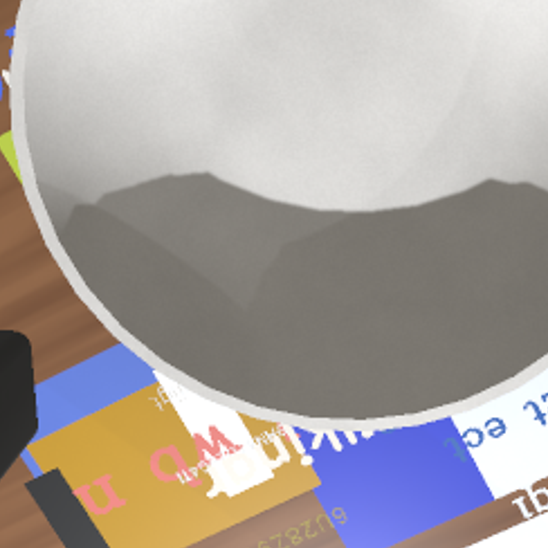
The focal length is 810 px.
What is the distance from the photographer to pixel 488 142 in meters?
0.191

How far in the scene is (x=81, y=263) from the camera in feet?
0.608

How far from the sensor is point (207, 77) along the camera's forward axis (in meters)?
0.194

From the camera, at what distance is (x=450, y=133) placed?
0.628 feet

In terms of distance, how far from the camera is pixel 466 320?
0.193 meters

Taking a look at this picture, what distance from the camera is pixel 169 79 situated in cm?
19.3

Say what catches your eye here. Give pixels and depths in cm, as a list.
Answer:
- bowl (351,90): 19.1 cm
